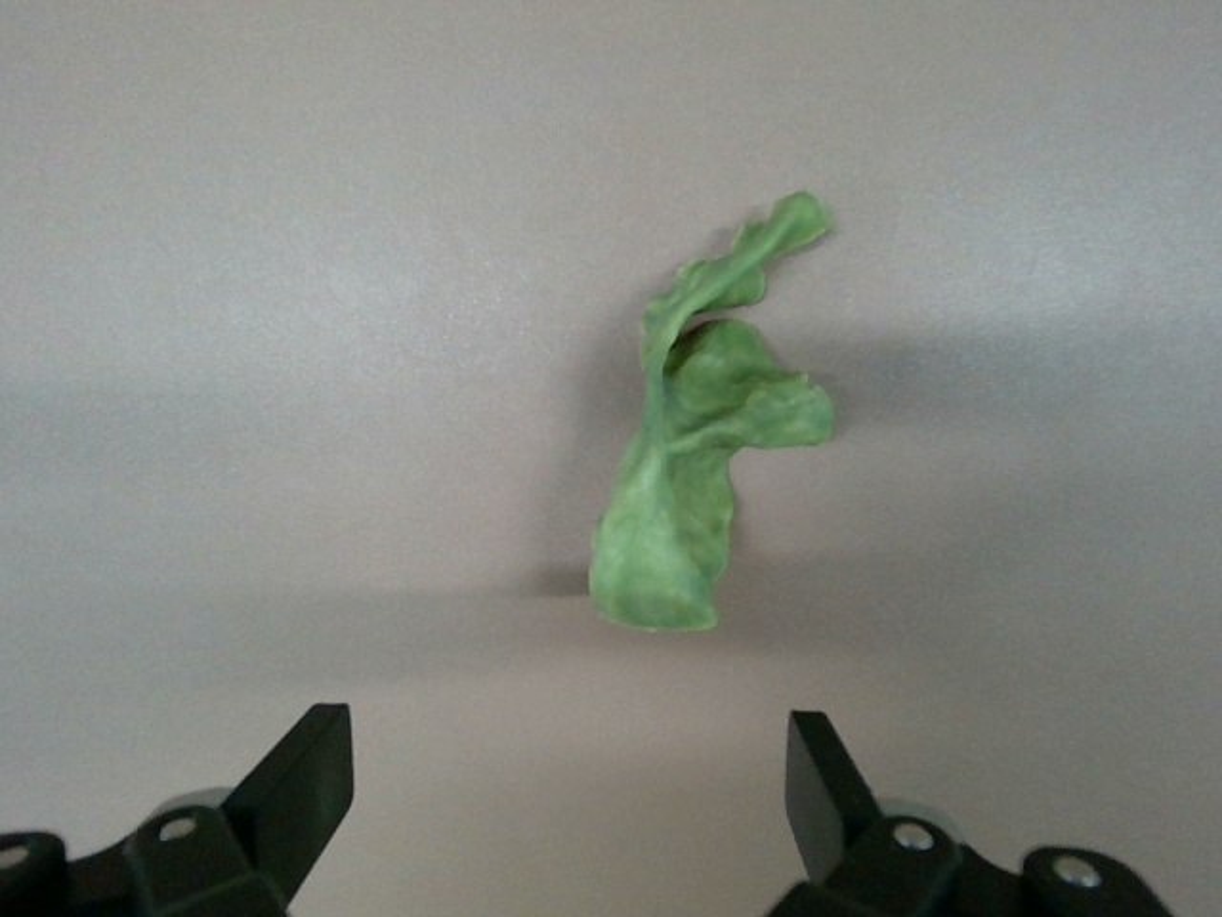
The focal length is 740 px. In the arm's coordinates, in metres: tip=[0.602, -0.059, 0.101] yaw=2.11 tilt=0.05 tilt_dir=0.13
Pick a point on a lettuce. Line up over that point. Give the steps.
Lettuce: at (695, 459)
Going straight down, the gripper lands at: (594, 598)
Gap right in the picture ≈ 0.035 m
Gap up in the picture ≈ 0.055 m
Picture right, in the arm's axes = (cos(yaw), sin(yaw)) = (cos(2.11), sin(2.11)) = (-0.513, 0.858)
Picture up, in the arm's axes = (-sin(yaw), cos(yaw)) = (-0.858, -0.513)
Move = gap right × picture right + gap up × picture up = 0.035 × (-0.513, 0.858) + 0.055 × (-0.858, -0.513) = (-0.065, 0.002) m
Goal = tip + move = (0.602, -0.059) + (-0.065, 0.002) = (0.537, -0.057) m
Length of the move = √((-0.065)² + 0.002²) = 0.065 m
Already lined up (within 0.02 m)? 0.065 ≥ 0.02, so no
